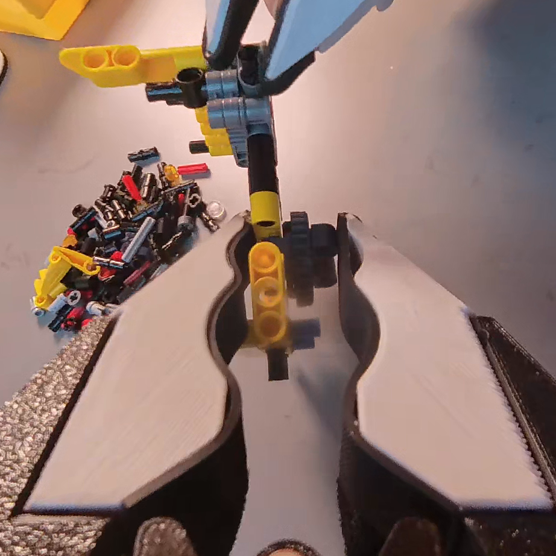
Q1. Taking depth into account, what's the distance between point [105, 224] and point [518, 149]?
A1. In the real scene, point [105, 224] and point [518, 149] are separated by 0.195m, point to point.

Q2. Taking depth into account, what's the distance between point [351, 518] and point [229, 499]?
A2. In the real scene, point [351, 518] and point [229, 499] are separated by 0.100m, point to point.

Q3. Taking depth into account, what's the distance between point [24, 383] and point [360, 77]?
A3. In the real scene, point [24, 383] and point [360, 77] are separated by 0.218m, point to point.

